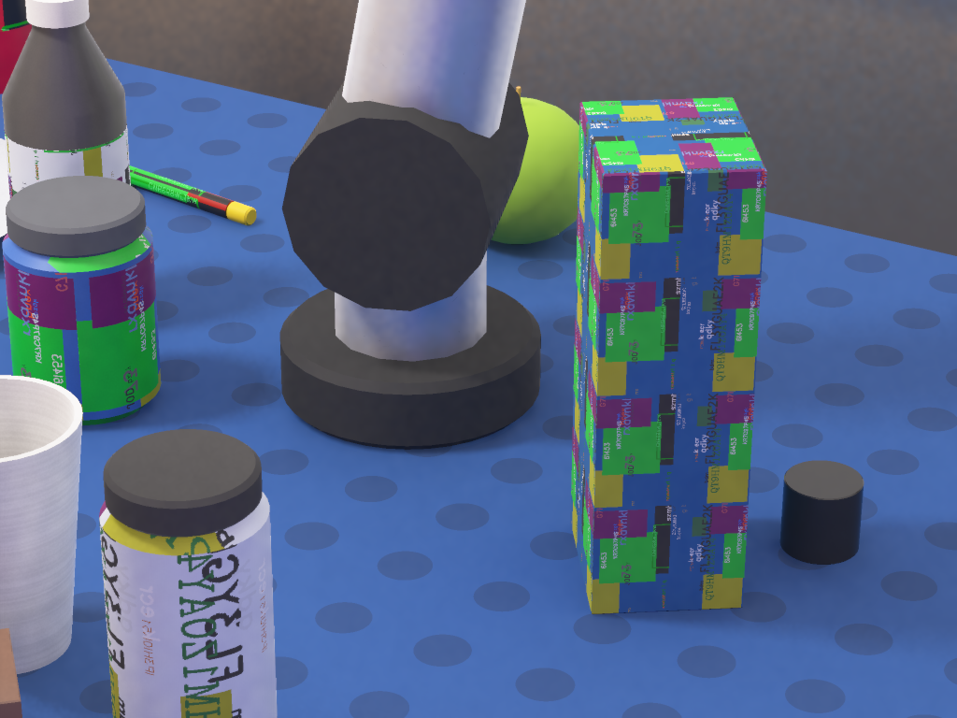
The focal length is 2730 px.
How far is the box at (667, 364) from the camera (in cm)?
114.3
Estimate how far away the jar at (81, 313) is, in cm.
128.9
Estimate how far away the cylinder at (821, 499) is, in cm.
120.7
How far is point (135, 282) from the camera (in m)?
1.272
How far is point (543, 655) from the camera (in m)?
1.122
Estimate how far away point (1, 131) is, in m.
1.619
